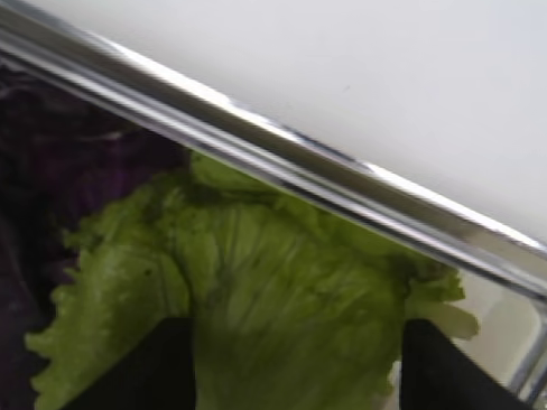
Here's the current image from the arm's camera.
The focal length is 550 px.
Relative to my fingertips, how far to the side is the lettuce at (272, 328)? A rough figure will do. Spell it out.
six millimetres to the left
